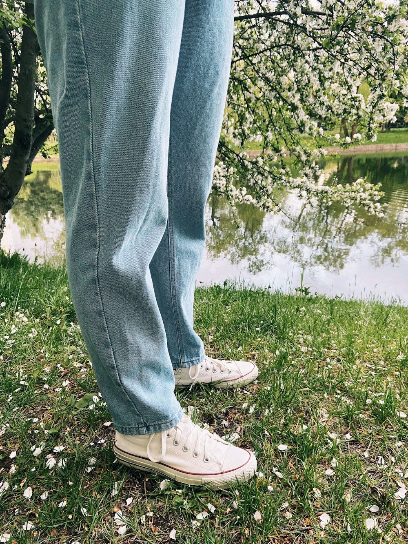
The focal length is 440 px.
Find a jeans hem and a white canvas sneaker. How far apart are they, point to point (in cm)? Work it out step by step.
Jeans hem: pixel (149, 426), depth: about 81.6 cm
White canvas sneaker: pixel (187, 455), depth: about 84.9 cm
Offset in the image plane: about 9.6 cm
Depth offset = 84.9 - 81.6 = 3.3 cm
Total distance = sqrt(offset in the image plane^2 + depth offset^2) = sqrt(9.6^2 + 3.3^2) = 10.2 cm
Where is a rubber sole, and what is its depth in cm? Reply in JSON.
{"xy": [189, 476], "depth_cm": 84.2}
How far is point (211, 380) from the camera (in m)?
1.10
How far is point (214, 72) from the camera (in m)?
0.87
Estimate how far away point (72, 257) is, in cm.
72.2
